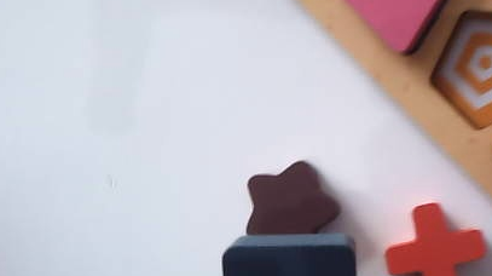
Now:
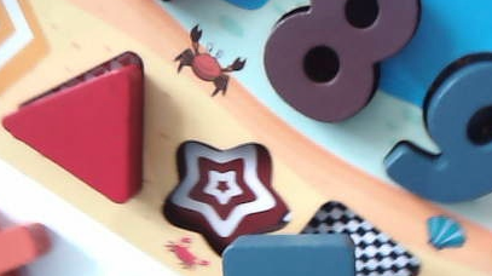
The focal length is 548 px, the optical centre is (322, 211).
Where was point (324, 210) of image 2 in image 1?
out of view
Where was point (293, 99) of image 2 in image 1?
out of view
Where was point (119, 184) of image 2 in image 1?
out of view
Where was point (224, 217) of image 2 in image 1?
out of view
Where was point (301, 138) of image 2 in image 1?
out of view
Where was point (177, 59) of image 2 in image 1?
out of view
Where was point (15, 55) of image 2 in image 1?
out of view
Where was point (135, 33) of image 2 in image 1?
out of view
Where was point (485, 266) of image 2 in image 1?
out of view
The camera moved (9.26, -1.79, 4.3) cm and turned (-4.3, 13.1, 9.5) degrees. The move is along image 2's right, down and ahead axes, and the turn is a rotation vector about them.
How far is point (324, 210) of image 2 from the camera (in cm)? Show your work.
Match in image 1: out of view, so can't triangulate
Estimated depth ~ 15.9 cm
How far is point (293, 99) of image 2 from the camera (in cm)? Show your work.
Match in image 1: out of view, so can't triangulate
Estimated depth ~ 13.6 cm
